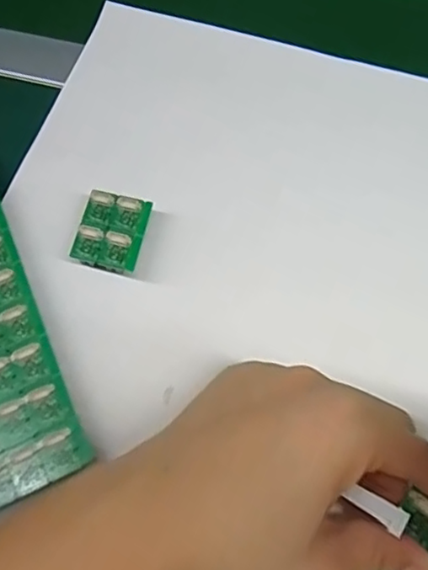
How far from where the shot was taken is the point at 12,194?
358 millimetres

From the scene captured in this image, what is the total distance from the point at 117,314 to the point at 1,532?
0.13 meters

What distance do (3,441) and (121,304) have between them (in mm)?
97

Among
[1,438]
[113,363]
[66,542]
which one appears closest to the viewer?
[66,542]

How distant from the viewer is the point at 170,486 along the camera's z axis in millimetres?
254

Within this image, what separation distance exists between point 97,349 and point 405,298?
17.5 centimetres

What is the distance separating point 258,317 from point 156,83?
16.6 centimetres

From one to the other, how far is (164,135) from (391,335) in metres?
0.18

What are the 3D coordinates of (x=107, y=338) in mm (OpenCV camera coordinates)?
(-60, 28, 345)

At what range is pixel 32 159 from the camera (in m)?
0.37

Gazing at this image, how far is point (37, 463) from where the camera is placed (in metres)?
0.30

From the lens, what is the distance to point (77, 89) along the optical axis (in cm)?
38.1

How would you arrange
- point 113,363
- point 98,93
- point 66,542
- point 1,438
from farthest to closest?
point 98,93
point 113,363
point 1,438
point 66,542

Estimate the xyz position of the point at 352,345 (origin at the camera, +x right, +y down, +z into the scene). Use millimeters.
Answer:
(74, 29, 366)

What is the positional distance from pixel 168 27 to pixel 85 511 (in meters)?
0.30

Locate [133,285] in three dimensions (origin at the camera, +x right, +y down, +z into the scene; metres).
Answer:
(-0.048, -0.002, 0.366)

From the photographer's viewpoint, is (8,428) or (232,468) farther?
(8,428)

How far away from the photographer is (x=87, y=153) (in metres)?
0.38

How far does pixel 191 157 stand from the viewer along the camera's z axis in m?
0.39

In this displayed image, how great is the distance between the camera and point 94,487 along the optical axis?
256 mm

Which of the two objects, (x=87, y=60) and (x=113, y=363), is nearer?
(x=113, y=363)

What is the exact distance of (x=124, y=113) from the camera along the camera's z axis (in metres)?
0.39

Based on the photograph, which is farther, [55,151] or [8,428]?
[55,151]
